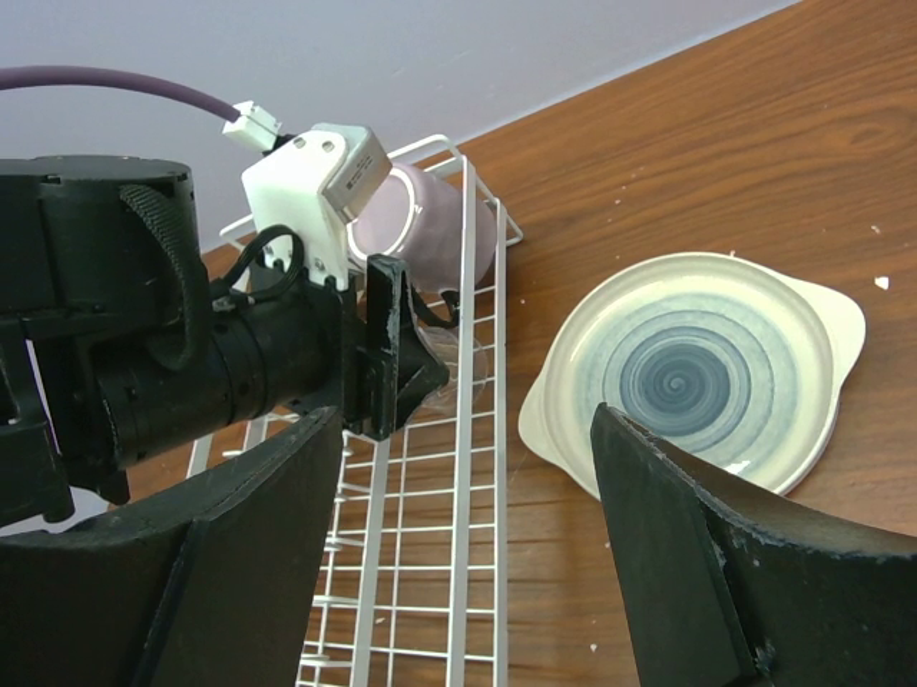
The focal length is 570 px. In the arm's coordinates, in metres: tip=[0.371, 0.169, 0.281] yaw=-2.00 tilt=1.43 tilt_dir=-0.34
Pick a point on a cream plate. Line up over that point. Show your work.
Cream plate: pixel (727, 354)
Going straight down, the gripper lands at: (693, 563)
Offset right in the image ≈ 0.049 m
Offset up in the image ≈ 0.124 m
Image right, in the arm's axes = (cos(yaw), sin(yaw)) = (cos(-2.00), sin(-2.00)) = (-0.416, -0.909)
Image up, in the arm's axes = (-sin(yaw), cos(yaw)) = (0.909, -0.416)
Move = offset right × image right + offset up × image up = 0.049 × (-0.416, -0.909) + 0.124 × (0.909, -0.416) = (0.092, -0.096) m
Target = tip + move = (0.371, 0.169) + (0.092, -0.096) = (0.463, 0.073) m
Length of the move = √(0.092² + (-0.096)²) = 0.133 m
Lined up before moving (within 0.02 m)? 0.133 ≥ 0.02, so no
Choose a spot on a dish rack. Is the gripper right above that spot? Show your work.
Dish rack: pixel (409, 604)
Going straight down, the gripper lands at: (693, 563)
Offset right in the image ≈ -0.210 m
Offset up in the image ≈ -0.012 m
Image right, in the arm's axes = (cos(yaw), sin(yaw)) = (cos(-2.00), sin(-2.00)) = (-0.416, -0.909)
Image up, in the arm's axes = (-sin(yaw), cos(yaw)) = (0.909, -0.416)
Move = offset right × image right + offset up × image up = -0.210 × (-0.416, -0.909) + (-0.012) × (0.909, -0.416) = (0.076, 0.196) m
Target = tip + move = (0.371, 0.169) + (0.076, 0.196) = (0.447, 0.365) m
Length of the move = √(0.076² + 0.196²) = 0.210 m
Lined up (within 0.02 m)? 0.210 ≥ 0.02, so no
